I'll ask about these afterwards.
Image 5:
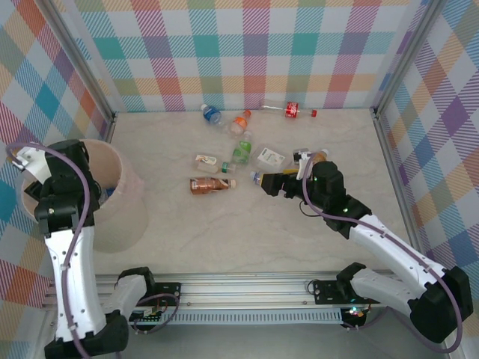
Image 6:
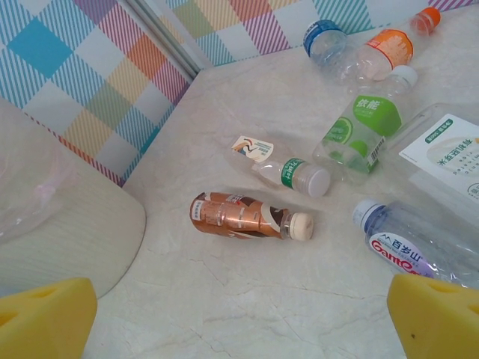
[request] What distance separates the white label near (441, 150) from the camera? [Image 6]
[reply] The depth is 0.268 meters.
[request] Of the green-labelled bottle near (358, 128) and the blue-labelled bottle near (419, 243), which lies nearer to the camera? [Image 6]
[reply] The blue-labelled bottle is closer.
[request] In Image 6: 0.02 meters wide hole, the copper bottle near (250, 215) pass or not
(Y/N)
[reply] N
